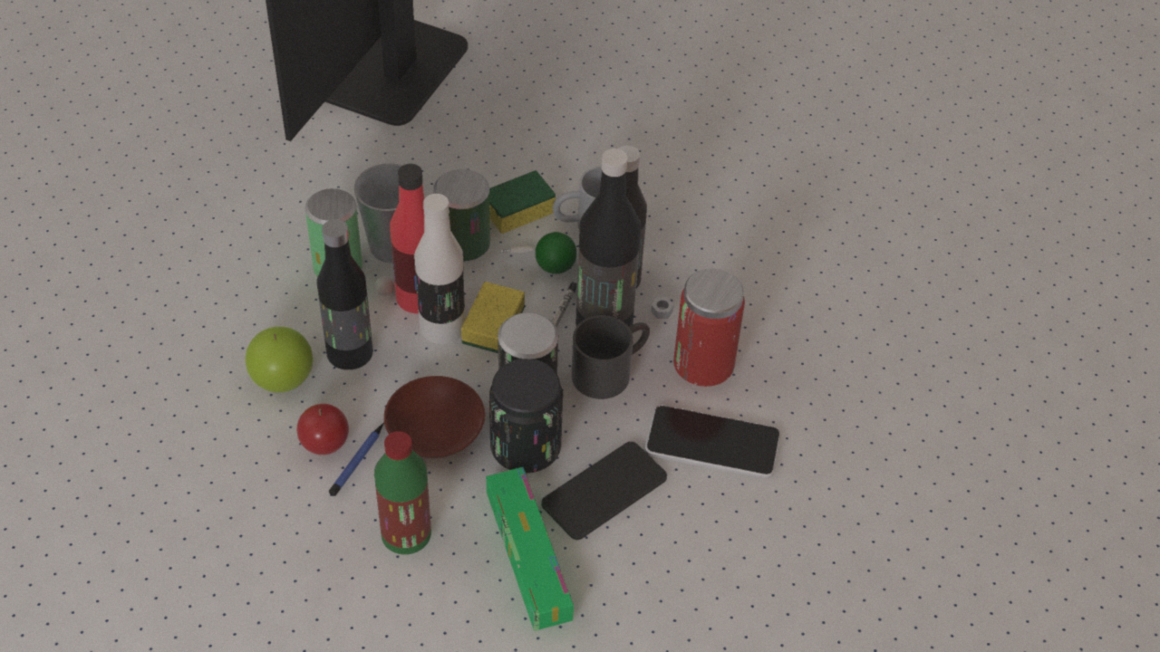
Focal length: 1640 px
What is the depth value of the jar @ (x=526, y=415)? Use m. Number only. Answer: 1.91
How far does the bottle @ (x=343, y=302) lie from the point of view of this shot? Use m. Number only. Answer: 2.00
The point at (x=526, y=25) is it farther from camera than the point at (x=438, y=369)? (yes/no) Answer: Yes.
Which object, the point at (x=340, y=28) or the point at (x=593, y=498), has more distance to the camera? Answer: point at (x=340, y=28)
